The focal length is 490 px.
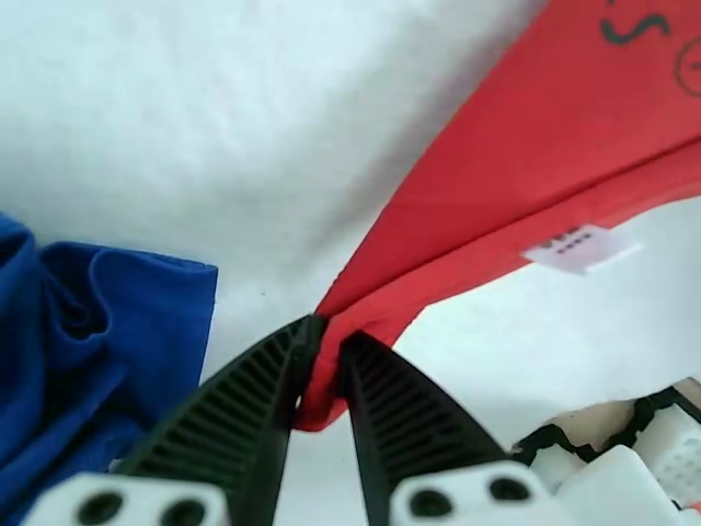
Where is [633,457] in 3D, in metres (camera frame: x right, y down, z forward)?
(0.121, 0.083, 0.213)

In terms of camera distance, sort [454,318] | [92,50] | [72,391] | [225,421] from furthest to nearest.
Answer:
[454,318] → [72,391] → [92,50] → [225,421]

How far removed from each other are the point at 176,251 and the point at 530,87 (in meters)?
0.108

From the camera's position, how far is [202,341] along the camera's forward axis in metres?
0.161

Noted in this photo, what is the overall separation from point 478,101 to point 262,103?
5.6 centimetres

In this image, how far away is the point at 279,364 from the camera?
0.114 m

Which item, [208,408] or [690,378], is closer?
[208,408]

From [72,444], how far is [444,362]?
12.6cm

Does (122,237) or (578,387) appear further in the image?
(578,387)

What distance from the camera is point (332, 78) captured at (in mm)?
131

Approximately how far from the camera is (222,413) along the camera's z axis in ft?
0.308

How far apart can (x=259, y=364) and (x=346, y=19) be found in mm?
87

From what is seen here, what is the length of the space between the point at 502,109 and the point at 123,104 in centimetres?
9.6

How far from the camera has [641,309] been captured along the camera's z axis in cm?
19.1

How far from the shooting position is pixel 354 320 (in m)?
0.128

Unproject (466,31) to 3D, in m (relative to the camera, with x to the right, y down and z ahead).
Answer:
(0.030, -0.060, 0.130)

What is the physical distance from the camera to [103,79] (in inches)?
4.85

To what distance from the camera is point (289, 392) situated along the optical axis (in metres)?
0.114

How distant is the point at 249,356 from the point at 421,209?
0.186ft

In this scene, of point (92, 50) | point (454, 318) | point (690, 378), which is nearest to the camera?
point (92, 50)

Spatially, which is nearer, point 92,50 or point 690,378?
point 92,50

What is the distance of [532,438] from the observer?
0.730 feet

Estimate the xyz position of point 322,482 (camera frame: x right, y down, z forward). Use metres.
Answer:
(-0.012, 0.096, 0.217)
